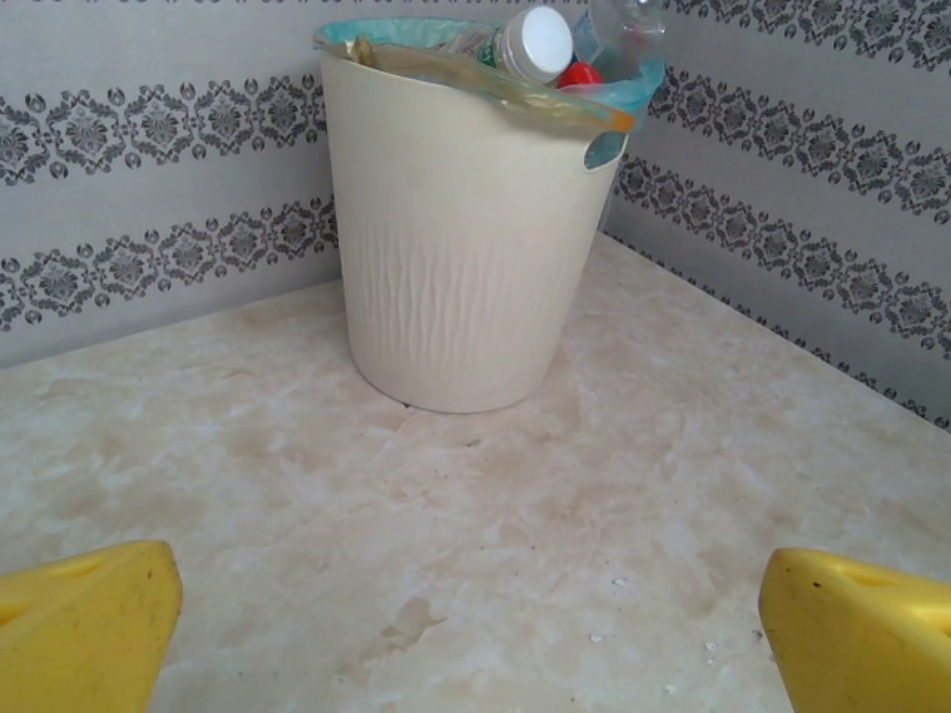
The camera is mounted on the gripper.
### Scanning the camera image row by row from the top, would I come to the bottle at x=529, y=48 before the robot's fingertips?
Yep

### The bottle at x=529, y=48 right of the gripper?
Yep

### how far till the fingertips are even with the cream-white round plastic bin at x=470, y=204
33.3 centimetres

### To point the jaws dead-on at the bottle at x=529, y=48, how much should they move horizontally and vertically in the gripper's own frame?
Right: 3.3 centimetres and up: 8.7 centimetres

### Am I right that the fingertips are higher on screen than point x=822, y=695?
Yep

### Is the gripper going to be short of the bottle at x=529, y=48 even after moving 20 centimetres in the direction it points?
Yep

